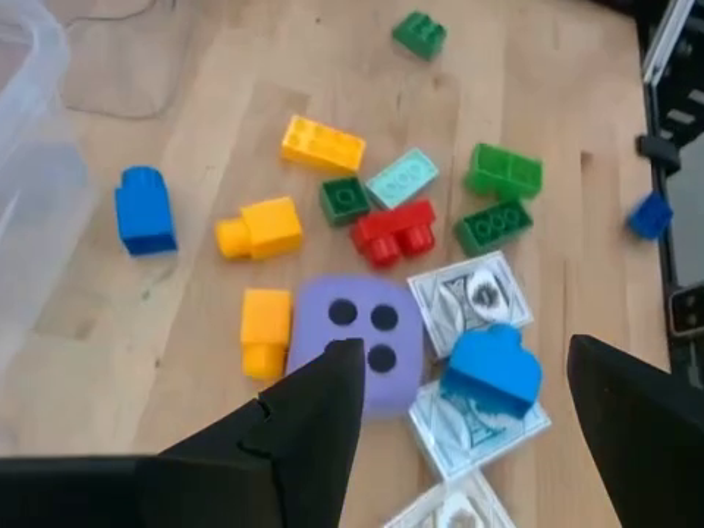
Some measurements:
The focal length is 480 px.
the purple die @ (360, 307) approach depth from the jaw tips: 0.166 m
forward distance from the fingertips along the approach axis to the small studded green brick @ (343, 200): 0.285 m
the purple die @ (360, 307) side-to-side offset from the fingertips: 0.047 m left
left/right shift for the small studded green brick @ (343, 200): 0.073 m left
